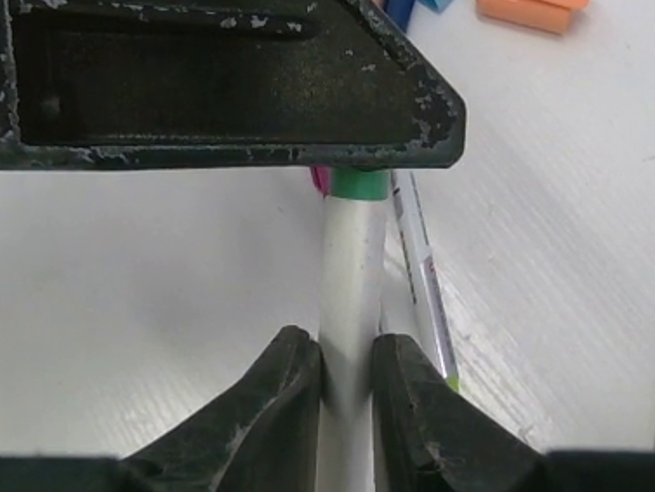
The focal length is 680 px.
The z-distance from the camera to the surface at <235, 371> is 266 millimetres.
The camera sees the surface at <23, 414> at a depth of 274 millimetres.
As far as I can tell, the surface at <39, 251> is 293 millimetres from the camera.
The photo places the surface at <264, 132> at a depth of 119 millimetres.
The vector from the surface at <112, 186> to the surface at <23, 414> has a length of 99 millimetres.
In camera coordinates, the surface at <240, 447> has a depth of 82 millimetres.
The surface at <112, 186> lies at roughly 297 millimetres from the camera.
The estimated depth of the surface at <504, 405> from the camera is 247 millimetres.
